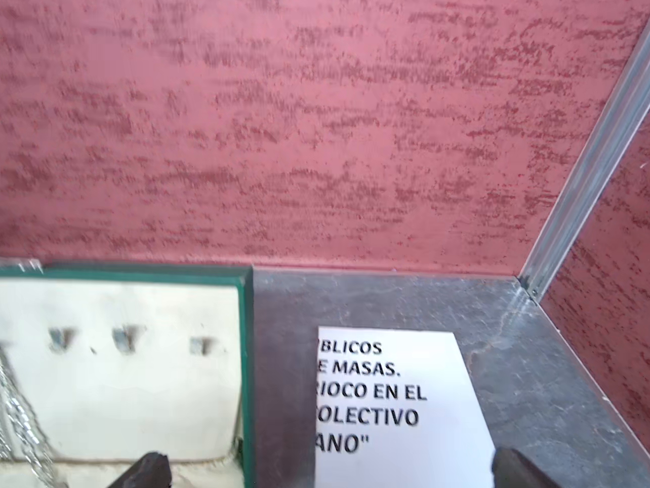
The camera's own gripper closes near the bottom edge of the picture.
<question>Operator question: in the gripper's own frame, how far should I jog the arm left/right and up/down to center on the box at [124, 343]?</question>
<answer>Left by 11.6 cm and down by 3.0 cm.</answer>
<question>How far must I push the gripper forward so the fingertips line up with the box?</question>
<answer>9.4 cm.</answer>
